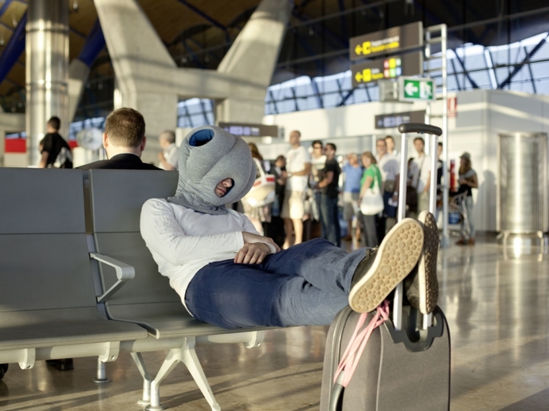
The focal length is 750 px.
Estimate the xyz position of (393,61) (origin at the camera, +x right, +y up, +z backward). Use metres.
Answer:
(2.13, 2.59, -13.39)

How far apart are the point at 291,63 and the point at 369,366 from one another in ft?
101

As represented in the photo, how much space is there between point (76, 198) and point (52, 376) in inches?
41.2

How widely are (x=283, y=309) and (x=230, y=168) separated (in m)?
0.79

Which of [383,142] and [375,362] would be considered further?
[383,142]

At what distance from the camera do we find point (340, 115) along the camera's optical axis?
17.9 metres

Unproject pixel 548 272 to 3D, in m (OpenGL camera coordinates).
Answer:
(3.06, -0.75, -8.38)

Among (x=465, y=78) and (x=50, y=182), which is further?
(x=465, y=78)

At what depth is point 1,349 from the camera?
2.30 m

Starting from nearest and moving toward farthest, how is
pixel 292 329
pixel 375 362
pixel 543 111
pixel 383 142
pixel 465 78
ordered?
pixel 375 362 < pixel 292 329 < pixel 383 142 < pixel 543 111 < pixel 465 78

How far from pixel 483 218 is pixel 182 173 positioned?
14575 mm

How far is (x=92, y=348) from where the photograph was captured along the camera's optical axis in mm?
2520

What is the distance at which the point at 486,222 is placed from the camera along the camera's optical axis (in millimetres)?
16779

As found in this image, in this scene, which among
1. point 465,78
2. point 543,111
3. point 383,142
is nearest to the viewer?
point 383,142

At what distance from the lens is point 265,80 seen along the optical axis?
18.1 m

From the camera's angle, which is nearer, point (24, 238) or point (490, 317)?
point (24, 238)

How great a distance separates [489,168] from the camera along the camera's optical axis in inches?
650

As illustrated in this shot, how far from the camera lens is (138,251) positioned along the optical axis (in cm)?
317

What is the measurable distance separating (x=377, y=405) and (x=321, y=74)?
1176 inches

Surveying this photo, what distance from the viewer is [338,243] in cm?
1022

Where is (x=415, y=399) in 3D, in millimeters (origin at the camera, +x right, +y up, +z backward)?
(406, -562, -2158)

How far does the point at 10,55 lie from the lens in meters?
35.6

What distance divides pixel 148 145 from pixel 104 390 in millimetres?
13514
